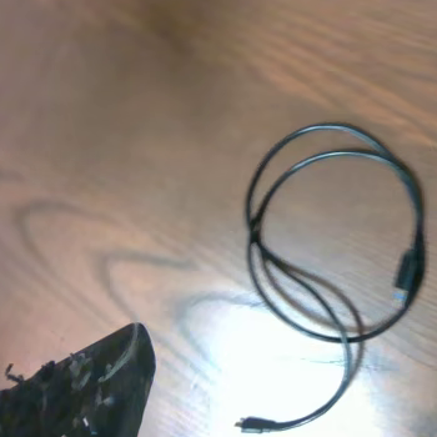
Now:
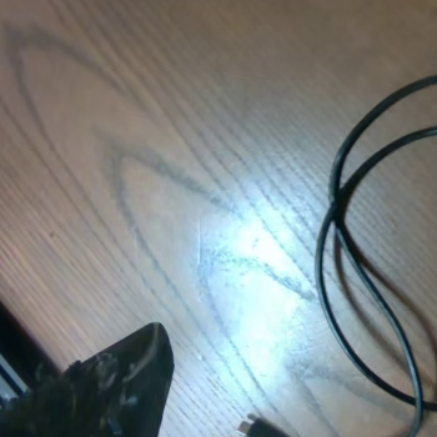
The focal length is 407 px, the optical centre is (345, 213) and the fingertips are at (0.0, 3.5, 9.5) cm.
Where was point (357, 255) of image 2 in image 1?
[279, 263]
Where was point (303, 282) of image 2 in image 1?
[250, 295]
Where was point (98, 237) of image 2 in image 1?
[97, 325]
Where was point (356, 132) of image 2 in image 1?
[252, 185]
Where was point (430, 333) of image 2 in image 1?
[340, 294]
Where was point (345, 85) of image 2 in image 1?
[237, 164]
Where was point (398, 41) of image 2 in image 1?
[260, 129]
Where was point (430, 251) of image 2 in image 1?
[320, 240]
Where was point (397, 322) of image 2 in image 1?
[318, 296]
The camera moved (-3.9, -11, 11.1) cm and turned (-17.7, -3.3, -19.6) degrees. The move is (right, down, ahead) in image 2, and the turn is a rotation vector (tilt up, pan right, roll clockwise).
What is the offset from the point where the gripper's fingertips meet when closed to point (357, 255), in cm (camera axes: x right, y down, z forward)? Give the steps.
Match in image 1: (279, 263)
Lens distortion: small
Without the rotation = (279, 263) rotated by (17.7, 3.3, 19.6) degrees = (310, 117)
Shift in y = 117 - 255 = -138 px
Pixels from centre = 117 - 213 = -96 px
Depth = (focal length * move down - pixels from centre * move ahead) / shift = (407 * (-11) - (-96) * 11.1) / (-138) = (-4477 - (-1065.6)) / (-138) = -3411.4 / (-138) = 24.7 cm
Right of the camera = (x - centre x) * depth / focal length = (357 - 345) * 24.7 / 407 = 0.7 cm
Down from the camera = (y - centre y) * depth / focal length = (255 - 213) * 24.7 / 407 = 2.5 cm
Offset = (right, down, depth) - fingertips = (0.7, 2.5, 24.7) - (0.0, 3.5, 9.5) = (0.7, -1.0, 15.2) cm
Between the fingers? no
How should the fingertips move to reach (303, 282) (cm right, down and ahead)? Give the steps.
Match in image 1: (250, 295)
Lens distortion: small
Without the rotation = (250, 295) rotated by (17.7, 3.3, 19.6) degrees = (274, 138)
Shift in y = 138 - 282 = -144 px
Pixels from centre = 138 - 213 = -75 px
Depth = (focal length * move down - pixels from centre * move ahead) / shift = (407 * (-11) - (-75) * 11.1) / (-144) = (-4477 - (-832.5)) / (-144) = -3644.5 / (-144) = 25.3 cm
Right of the camera = (x - centre x) * depth / focal length = (303 - 345) * 25.3 / 407 = -2.6 cm
Down from the camera = (y - centre y) * depth / focal length = (282 - 213) * 25.3 / 407 = 4.3 cm
Offset = (right, down, depth) - fingertips = (-2.6, 4.3, 25.3) - (0.0, 3.5, 9.5) = (-2.6, 0.8, 15.8) cm
Between the fingers? no
